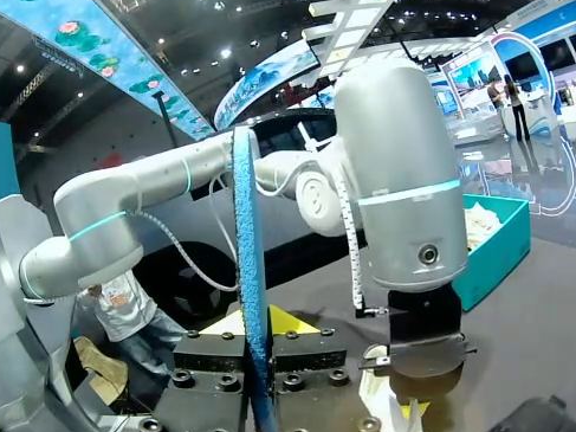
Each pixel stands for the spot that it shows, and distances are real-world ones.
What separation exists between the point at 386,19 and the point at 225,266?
25.556 ft

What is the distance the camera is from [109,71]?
12.568ft

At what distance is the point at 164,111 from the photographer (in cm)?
534.2

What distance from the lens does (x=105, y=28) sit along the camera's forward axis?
2.854m

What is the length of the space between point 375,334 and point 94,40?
599.8cm

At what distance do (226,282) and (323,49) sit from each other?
21.825 ft

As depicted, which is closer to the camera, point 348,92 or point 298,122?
point 348,92

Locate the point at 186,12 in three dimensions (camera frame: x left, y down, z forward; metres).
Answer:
(1.932, -4.224, 3.570)

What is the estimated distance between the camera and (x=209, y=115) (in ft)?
20.044

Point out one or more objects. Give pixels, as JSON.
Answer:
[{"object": "insole", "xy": [252, 252]}]

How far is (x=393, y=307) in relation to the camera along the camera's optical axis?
0.198m

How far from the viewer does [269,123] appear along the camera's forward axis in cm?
267.7

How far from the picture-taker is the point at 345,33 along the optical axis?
559.9cm

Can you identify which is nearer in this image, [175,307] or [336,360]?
[336,360]

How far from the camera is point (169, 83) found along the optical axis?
5065 mm

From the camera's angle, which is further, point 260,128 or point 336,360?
point 260,128

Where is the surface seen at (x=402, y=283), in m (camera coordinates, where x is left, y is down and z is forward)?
(-0.090, 0.052, 0.176)

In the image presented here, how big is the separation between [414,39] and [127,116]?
345.68 inches
